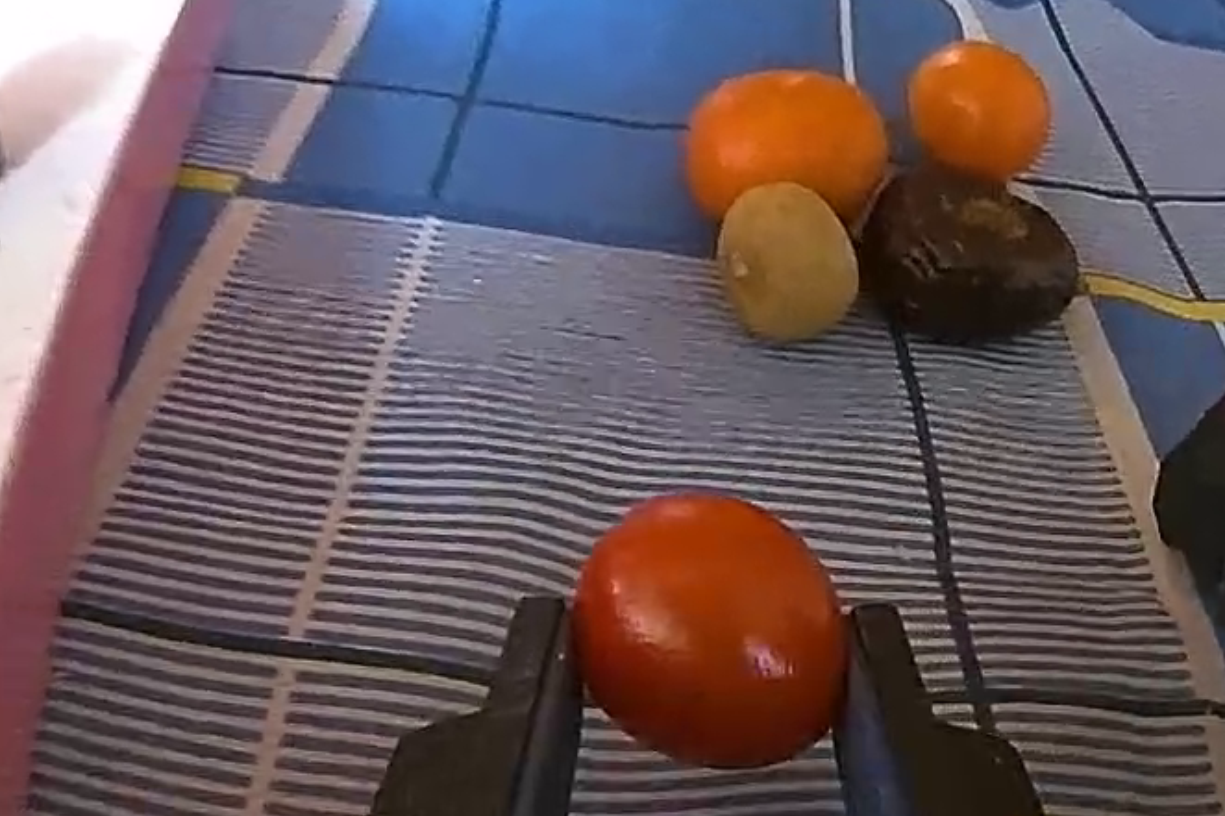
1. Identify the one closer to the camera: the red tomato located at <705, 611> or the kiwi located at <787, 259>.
The red tomato
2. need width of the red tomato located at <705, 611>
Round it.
0.03m
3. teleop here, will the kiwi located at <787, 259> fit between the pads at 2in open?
Yes
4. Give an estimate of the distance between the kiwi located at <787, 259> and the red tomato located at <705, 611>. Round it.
0.10m
